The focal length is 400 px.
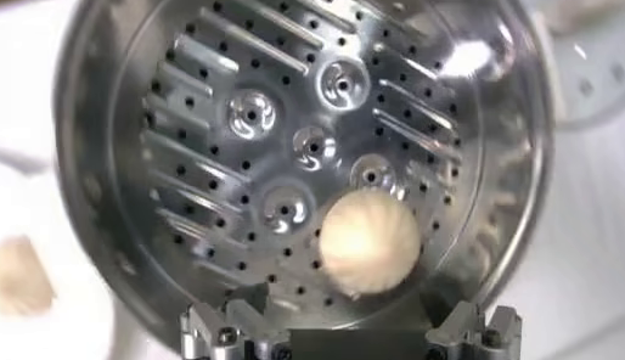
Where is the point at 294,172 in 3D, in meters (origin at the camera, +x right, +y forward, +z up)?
(-0.013, 0.297, 0.006)

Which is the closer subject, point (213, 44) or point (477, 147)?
point (213, 44)

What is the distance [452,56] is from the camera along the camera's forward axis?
12.20 inches

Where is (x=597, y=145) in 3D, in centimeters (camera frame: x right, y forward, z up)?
(38.2, 51.8, 4.6)

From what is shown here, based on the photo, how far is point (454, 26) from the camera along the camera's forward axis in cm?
29.6

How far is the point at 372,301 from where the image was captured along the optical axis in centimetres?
31.1

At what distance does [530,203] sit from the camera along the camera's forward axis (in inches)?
10.10

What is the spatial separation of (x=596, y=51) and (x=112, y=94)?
0.566 metres

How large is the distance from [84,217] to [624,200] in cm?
63.7

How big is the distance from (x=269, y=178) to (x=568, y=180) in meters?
0.431

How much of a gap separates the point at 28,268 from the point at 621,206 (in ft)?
2.371

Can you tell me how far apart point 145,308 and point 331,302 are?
140mm

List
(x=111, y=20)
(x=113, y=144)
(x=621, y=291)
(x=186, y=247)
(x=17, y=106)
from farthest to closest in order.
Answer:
1. (x=621, y=291)
2. (x=17, y=106)
3. (x=186, y=247)
4. (x=113, y=144)
5. (x=111, y=20)

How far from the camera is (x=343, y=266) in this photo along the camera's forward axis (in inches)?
10.77

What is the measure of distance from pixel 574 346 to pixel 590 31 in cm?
42.1

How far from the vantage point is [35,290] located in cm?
39.8

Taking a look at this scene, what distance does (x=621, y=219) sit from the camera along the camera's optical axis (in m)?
0.531

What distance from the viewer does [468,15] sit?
0.909 ft

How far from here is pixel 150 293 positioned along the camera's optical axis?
244 mm

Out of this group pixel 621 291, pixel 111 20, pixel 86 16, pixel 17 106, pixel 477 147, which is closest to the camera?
pixel 86 16

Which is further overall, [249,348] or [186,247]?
[186,247]

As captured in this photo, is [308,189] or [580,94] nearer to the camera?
[308,189]

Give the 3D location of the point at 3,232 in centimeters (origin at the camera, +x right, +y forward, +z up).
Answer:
(-30.2, 39.4, -5.2)
